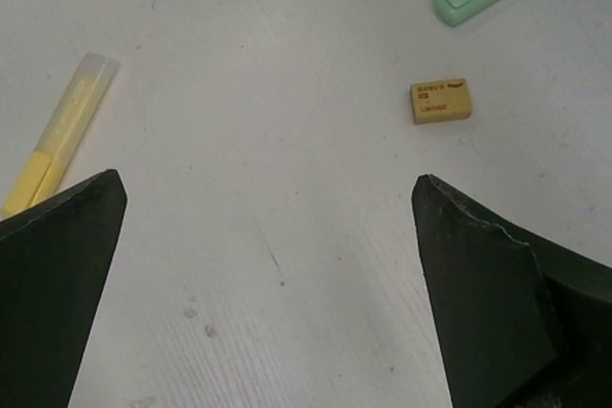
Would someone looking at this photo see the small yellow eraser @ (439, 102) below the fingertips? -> No.
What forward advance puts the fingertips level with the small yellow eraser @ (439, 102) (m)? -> That'd be 0.130 m.
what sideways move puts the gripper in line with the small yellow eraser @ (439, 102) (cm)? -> Roughly 9.2 cm right for the small yellow eraser @ (439, 102).
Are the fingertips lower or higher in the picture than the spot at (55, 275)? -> The fingertips are higher in the picture.
